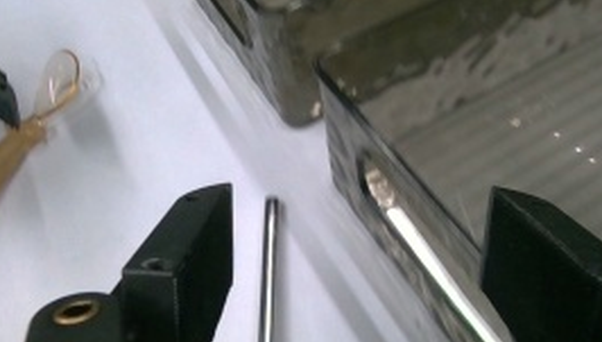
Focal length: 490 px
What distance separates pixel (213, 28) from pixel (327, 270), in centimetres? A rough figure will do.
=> 19 centimetres
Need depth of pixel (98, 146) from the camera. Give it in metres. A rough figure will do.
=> 0.28 metres
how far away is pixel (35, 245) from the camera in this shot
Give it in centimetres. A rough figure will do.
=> 24 centimetres
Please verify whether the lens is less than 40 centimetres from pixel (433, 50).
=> yes
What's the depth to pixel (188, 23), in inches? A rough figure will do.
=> 13 inches
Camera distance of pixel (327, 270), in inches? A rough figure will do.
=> 8 inches
